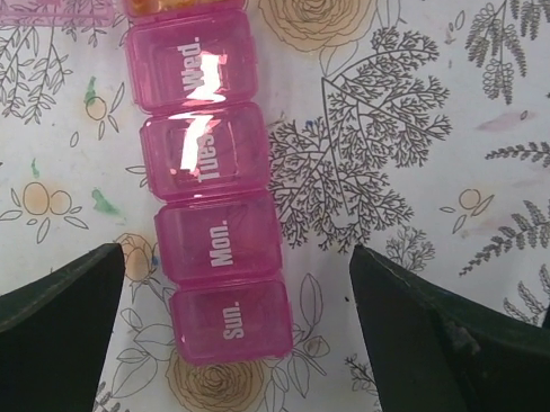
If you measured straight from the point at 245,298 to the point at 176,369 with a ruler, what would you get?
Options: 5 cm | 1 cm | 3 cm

5 cm

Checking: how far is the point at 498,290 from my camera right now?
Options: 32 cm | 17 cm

17 cm

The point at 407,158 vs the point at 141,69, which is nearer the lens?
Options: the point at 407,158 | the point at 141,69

the point at 141,69

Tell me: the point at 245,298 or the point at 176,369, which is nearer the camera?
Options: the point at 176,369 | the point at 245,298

the point at 245,298

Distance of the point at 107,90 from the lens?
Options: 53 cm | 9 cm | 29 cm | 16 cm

16 cm

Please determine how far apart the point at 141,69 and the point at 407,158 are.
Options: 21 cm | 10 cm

10 cm

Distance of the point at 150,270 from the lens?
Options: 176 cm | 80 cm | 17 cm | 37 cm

17 cm

